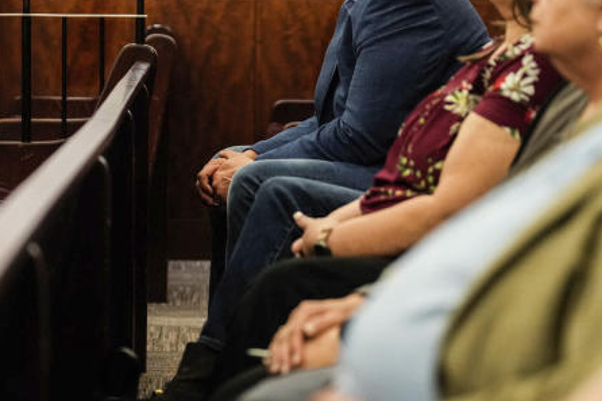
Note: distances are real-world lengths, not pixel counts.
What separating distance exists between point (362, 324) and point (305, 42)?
4.74 m

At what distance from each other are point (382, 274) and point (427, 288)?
1.15m

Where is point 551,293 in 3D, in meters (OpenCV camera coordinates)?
(0.19, 0.07, 1.11)

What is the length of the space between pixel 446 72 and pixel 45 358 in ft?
6.81

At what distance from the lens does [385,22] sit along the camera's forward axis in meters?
3.46

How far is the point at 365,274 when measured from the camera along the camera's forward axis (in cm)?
241

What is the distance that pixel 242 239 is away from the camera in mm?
3294

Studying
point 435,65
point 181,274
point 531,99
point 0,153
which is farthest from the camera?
point 181,274

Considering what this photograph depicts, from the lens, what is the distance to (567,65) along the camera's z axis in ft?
6.33

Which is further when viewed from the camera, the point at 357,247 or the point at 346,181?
the point at 346,181

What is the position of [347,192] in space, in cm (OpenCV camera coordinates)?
(10, -2, 329)

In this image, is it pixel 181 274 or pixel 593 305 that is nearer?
pixel 593 305

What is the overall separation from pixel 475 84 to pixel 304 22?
3.40m

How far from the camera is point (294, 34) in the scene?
5952 mm

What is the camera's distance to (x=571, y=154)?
1.29 metres

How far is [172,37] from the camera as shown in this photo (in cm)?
553

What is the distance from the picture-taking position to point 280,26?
595 centimetres

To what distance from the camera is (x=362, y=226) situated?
2.62 meters

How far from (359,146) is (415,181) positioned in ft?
2.75

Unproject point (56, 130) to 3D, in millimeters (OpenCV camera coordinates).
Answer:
(-762, -218, 4661)

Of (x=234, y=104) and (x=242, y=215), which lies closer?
(x=242, y=215)

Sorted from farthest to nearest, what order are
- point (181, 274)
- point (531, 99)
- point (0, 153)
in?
point (181, 274), point (0, 153), point (531, 99)

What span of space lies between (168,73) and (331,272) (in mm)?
2781
